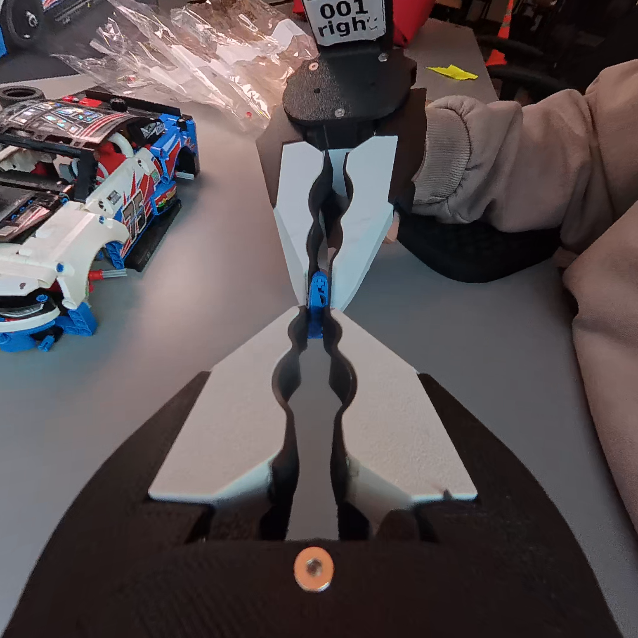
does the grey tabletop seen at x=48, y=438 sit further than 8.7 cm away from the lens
Yes.
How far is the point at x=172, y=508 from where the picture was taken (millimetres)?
59 mm.
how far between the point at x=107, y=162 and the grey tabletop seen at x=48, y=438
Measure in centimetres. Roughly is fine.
20 cm.
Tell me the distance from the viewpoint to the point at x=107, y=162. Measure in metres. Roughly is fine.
0.26 m.
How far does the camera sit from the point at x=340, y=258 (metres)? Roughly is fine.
0.17 m.
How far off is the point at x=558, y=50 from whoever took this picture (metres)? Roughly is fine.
3.59 m.
